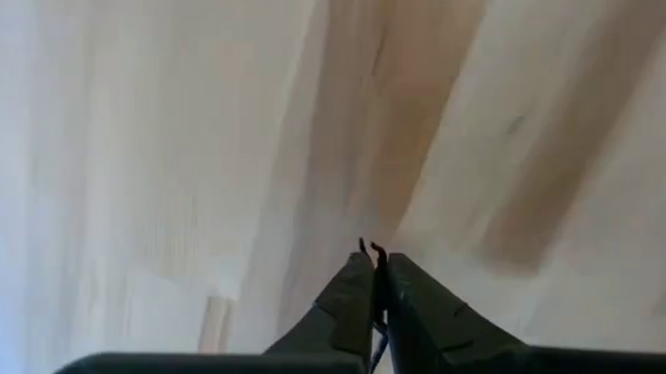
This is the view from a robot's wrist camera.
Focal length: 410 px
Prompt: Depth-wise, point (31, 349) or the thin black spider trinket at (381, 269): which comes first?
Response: Pretty sure it's the thin black spider trinket at (381, 269).

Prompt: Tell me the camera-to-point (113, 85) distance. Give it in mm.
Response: About 126 millimeters from the camera.

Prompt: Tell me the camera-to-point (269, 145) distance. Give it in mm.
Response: 121 millimeters from the camera.

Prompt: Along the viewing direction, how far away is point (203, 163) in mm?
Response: 127 millimeters, roughly.

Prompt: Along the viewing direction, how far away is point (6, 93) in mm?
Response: The depth is 135 millimeters.

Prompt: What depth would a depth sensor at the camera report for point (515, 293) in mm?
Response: It's about 119 millimeters away.

